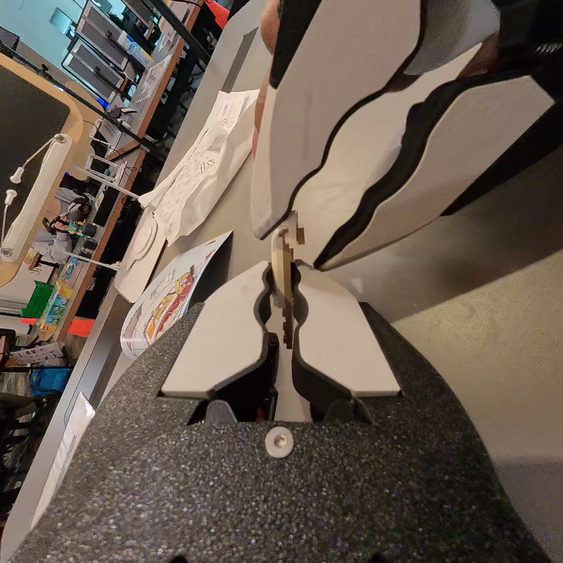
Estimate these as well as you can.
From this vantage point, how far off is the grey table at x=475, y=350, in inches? 4.9 in.
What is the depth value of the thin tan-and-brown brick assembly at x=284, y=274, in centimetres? 11.5 cm.
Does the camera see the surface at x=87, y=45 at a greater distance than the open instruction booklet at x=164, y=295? Yes.
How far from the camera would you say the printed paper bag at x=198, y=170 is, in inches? 15.5 in.
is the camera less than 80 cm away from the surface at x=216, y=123 Yes.
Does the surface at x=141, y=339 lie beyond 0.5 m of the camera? No.
